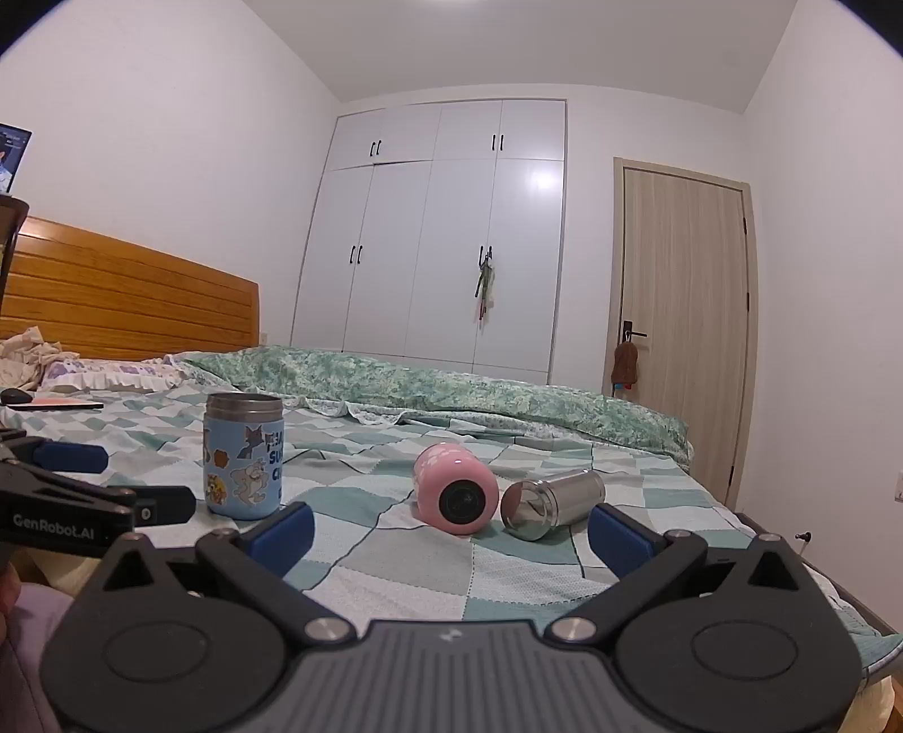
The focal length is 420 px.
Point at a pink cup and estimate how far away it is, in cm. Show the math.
Location: (456, 489)
Opposite edges: (415, 489), (498, 489)
Apparent span = 498 - 415 = 83 px
Actual span ~ 8.1 cm
Depth = focal length * actual span / apparent span = 420 * 8.1 / 83 = 41.0 cm
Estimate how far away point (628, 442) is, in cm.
104.6
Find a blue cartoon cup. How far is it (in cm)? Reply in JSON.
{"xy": [242, 426], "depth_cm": 33.4}
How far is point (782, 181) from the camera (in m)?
1.51
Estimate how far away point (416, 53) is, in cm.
203.9
